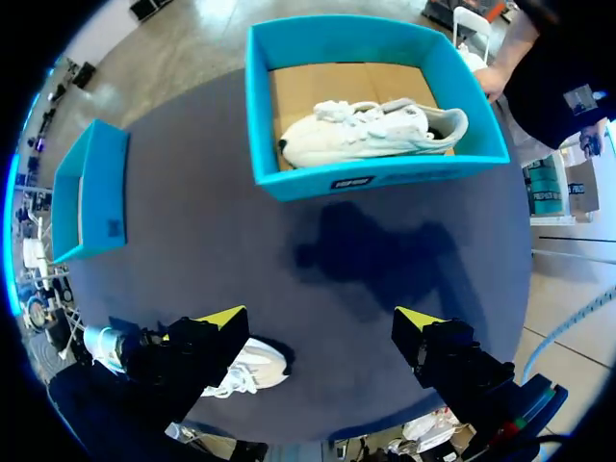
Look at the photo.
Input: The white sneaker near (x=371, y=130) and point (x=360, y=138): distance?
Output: 19 millimetres
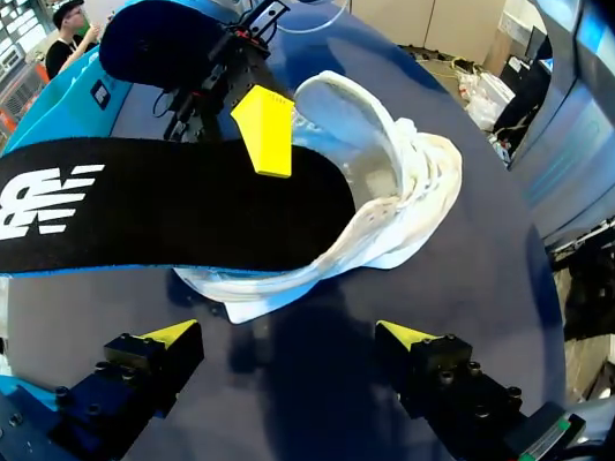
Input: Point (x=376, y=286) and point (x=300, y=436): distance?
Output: 159 millimetres
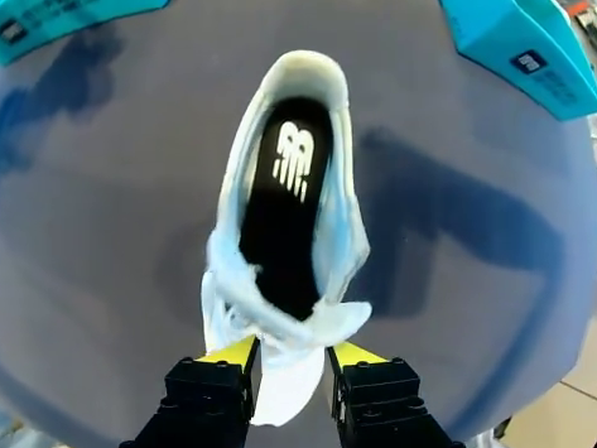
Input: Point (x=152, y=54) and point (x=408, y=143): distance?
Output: 302 millimetres
